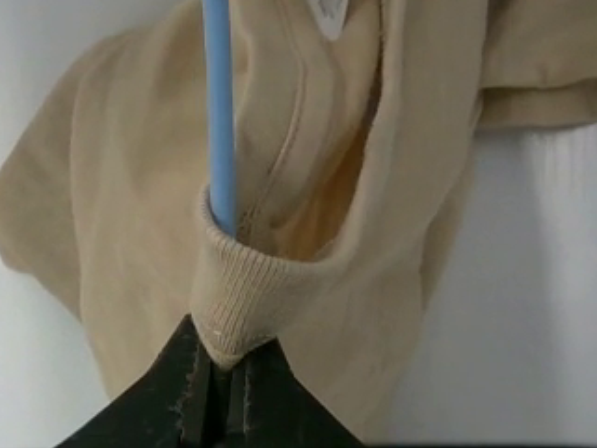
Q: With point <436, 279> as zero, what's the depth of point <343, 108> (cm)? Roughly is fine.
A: About -13 cm.
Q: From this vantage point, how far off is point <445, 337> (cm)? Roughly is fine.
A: About 30 cm.
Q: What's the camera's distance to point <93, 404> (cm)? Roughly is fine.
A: About 38 cm.
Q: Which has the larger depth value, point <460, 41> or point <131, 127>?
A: Point <131, 127>.
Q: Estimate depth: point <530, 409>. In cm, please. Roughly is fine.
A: About 29 cm.
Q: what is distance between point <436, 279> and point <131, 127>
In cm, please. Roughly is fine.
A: About 13 cm.
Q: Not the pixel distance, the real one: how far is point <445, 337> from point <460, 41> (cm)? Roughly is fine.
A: About 14 cm.
